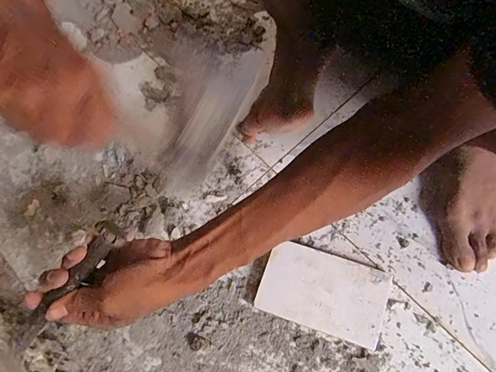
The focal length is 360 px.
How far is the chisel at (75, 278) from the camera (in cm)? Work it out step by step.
Endpoints: (115, 224), (14, 353)
Actual span ≈ 14.7 cm
Span in pixels = sqrt((115 - 14)^2 + (353 - 224)^2) = 164 px
Distance = focal length * actual span / span in pixels = 360 * 14.7 / 164 = 32.3 cm
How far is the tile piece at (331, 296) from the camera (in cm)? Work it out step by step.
Endpoints: (263, 271), (384, 314)
Actual span ≈ 15.3 cm
Span in pixels = sqrt((384 - 263)^2 + (314 - 271)^2) = 128 px
Distance = focal length * actual span / span in pixels = 360 * 15.3 / 128 = 43.0 cm
